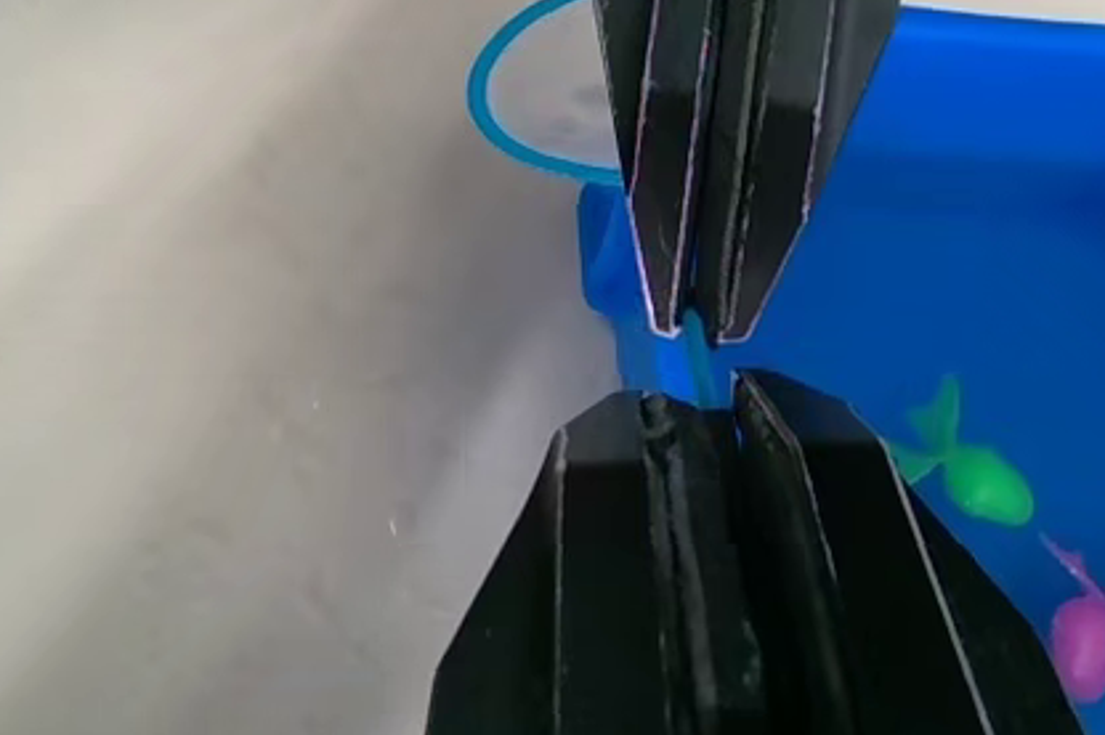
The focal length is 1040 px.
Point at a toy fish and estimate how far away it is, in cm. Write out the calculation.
Pixel: (981, 478)
Opposite edges: (917, 409), (992, 521)
Size in pixels = sqrt((992 - 917)^2 + (521 - 409)^2) = 135 px
Physical size: about 3.2 cm
Distance from the camera = focal length * physical size / size in pixels = 1040 * 3.2 / 135 = 24.7 cm
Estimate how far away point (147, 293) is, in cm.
25.9
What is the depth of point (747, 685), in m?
0.062
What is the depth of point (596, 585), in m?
0.064
